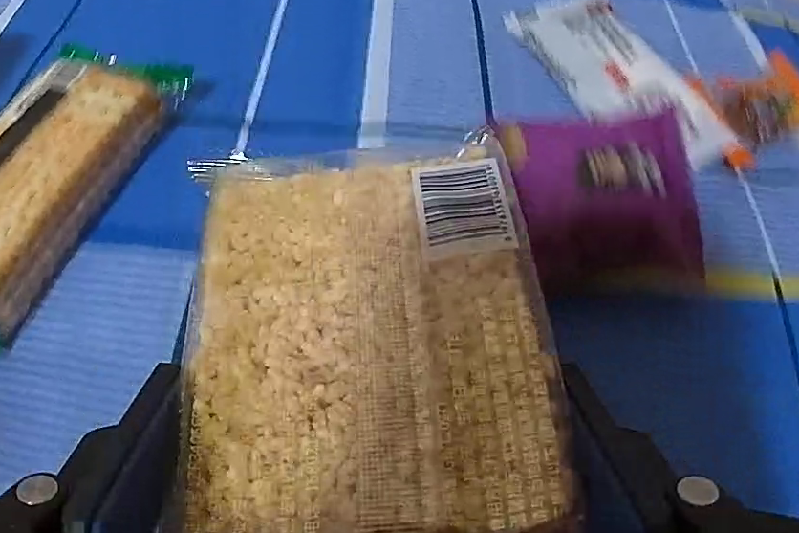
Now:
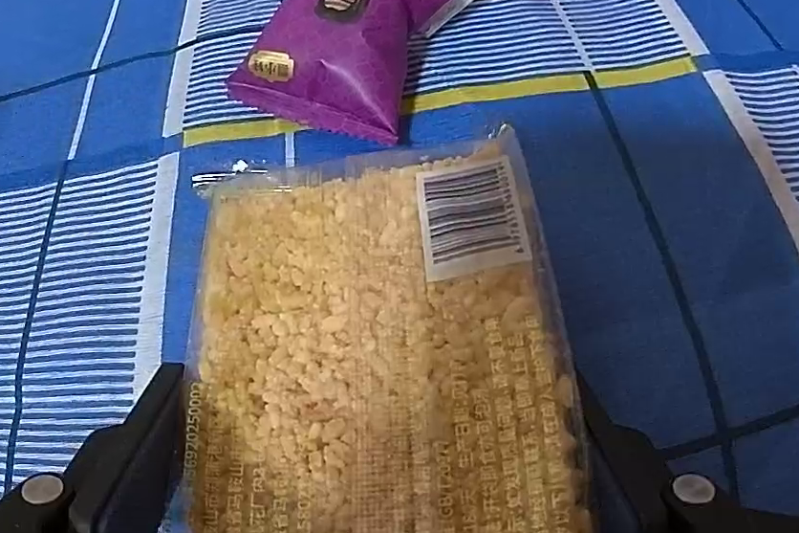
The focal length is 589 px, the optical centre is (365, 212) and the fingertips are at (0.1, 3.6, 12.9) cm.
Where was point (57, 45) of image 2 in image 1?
[190, 69]
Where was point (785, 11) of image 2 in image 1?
out of view
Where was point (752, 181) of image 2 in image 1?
out of view
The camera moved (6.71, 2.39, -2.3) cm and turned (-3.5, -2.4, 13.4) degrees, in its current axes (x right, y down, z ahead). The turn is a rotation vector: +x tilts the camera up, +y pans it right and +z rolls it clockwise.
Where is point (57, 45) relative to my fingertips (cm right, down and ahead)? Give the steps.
Match in image 1: (190, 69)
Lens distortion: too large to triangulate
Depth by eye ≈ 22.0 cm
Right of the camera ≈ -13.2 cm
Down from the camera ≈ -7.1 cm
From the fingertips = (right, down, depth) − fingertips = (-13.2, -7.1, 22.0) − (0.1, 3.6, 12.9) = (-13.3, -10.7, 9.1) cm
Is that point where the fingertips would close? no
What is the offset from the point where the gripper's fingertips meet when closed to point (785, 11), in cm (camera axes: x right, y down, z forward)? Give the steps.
Match in image 1: out of view, so can't triangulate
Depth by eye ≈ 17.5 cm
Right of the camera ≈ 16.2 cm
Down from the camera ≈ -7.8 cm
From the fingertips = (right, down, depth) − fingertips = (16.2, -7.8, 17.5) − (0.1, 3.6, 12.9) = (16.1, -11.4, 4.6) cm
Is that point where the fingertips would close? no
